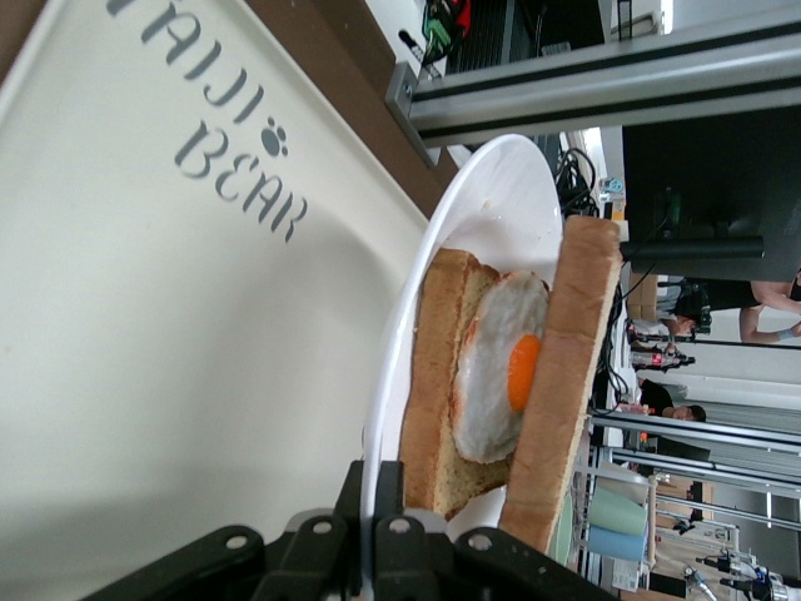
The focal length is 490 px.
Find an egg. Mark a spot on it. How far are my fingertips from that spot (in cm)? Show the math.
Where the fingertips would meet: at (374, 489), depth ≈ 16.4 cm
Egg: at (499, 369), depth ≈ 17.9 cm
Forward = object depth − fingertip depth = 17.9 − 16.4 = 1.5 cm
Right of the fingertips ≈ 4.5 cm
Down from the fingertips ≈ -3.9 cm
Total distance = √(forward² + right² + down²) = √(1.5² + 4.5² + (-3.9)²) = 6.1 cm
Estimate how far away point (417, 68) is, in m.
0.401
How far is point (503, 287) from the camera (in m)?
0.184
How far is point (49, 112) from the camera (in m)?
0.161
